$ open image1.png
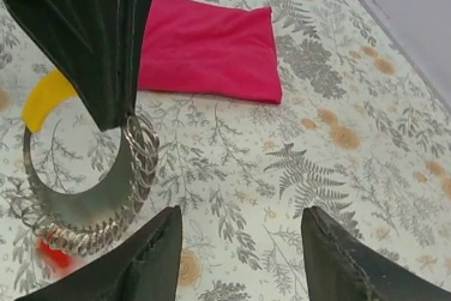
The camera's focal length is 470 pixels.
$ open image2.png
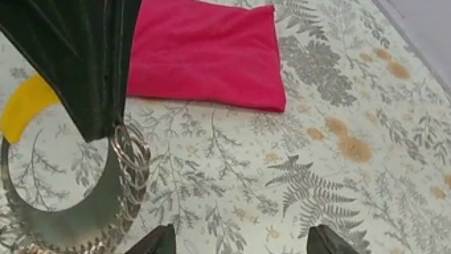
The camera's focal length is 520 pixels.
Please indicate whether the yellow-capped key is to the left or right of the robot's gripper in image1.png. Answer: Left.
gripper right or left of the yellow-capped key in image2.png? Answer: Right.
